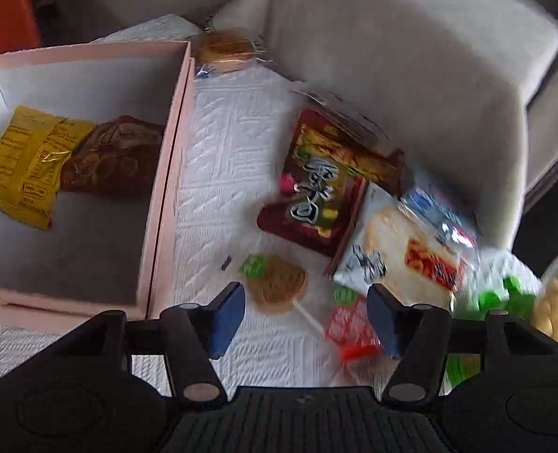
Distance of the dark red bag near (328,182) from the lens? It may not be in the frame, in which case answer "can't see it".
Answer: ~238 mm
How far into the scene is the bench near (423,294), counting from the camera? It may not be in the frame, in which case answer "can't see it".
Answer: can't see it
